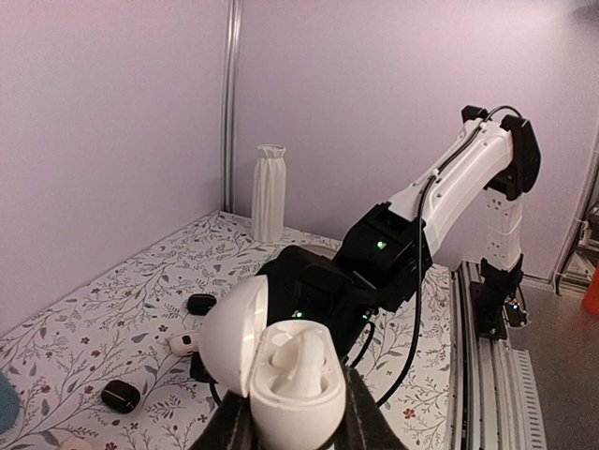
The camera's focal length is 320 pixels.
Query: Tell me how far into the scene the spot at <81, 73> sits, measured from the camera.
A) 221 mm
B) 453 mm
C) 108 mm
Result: B) 453 mm
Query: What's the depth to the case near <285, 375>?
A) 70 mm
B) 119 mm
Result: A) 70 mm
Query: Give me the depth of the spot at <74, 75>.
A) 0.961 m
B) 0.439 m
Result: B) 0.439 m
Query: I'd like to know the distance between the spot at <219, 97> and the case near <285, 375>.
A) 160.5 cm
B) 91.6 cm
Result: B) 91.6 cm
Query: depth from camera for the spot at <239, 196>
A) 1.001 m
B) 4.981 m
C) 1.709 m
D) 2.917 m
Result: A) 1.001 m
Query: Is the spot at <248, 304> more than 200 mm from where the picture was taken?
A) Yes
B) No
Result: B) No
